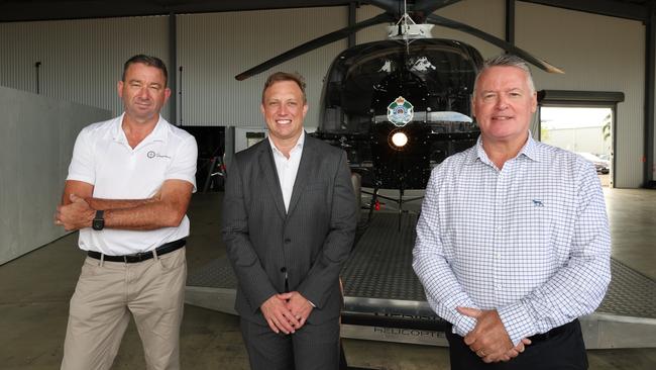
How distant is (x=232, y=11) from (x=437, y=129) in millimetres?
11296

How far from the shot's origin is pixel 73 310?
5.72 ft

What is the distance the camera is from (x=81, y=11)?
13492mm

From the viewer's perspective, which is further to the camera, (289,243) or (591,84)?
(591,84)

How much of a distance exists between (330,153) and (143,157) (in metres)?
0.75

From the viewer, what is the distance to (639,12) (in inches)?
573

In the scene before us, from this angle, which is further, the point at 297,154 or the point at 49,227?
the point at 49,227

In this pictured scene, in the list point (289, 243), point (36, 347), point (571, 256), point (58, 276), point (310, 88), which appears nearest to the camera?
point (571, 256)

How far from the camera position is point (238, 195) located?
160 centimetres

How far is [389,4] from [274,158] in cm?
355

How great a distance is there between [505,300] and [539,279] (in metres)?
0.11

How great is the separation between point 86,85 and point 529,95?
14670 mm

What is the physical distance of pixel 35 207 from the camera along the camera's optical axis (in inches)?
210

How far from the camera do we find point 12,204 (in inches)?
189

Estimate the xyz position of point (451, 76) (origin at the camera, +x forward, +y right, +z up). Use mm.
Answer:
(4176, 1127, 989)

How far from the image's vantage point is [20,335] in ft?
9.68

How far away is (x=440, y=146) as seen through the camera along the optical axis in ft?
12.6

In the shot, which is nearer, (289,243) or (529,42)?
(289,243)

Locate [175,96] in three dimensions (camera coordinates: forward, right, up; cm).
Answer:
(1334, -445, 257)

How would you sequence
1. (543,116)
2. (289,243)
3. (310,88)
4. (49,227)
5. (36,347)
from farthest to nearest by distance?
1. (543,116)
2. (310,88)
3. (49,227)
4. (36,347)
5. (289,243)

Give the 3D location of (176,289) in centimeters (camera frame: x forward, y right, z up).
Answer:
(186, -62, -42)

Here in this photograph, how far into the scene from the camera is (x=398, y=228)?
4.90m

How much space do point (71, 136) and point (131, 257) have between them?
5.24m
